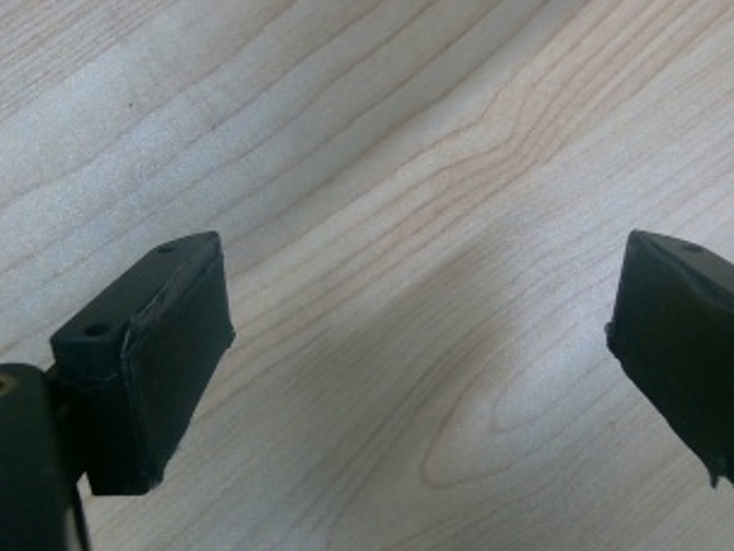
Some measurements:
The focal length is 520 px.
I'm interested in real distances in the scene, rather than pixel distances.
(1) Calculate the distance from the spot at (388, 330) to the spot at (470, 68).
Solution: Approx. 70 mm.
(2) What's the distance from my viewpoint to the spot at (643, 78)?
Solution: Approx. 134 mm.
(3) Tell me the distance between the camera and the spot at (54, 188).
Solution: Approx. 127 mm.
(4) I want to know how far the spot at (193, 176) is from the camera.
Solution: Approx. 128 mm.
(5) Say how far the spot at (54, 188) is from the spot at (215, 492).
Solution: Approx. 82 mm.
(6) Determine whether the spot at (388, 330) is positioned at a distance of less than 300 mm from the camera.
Solution: Yes.
(7) Say the depth of the spot at (470, 68).
Solution: Approx. 132 mm.
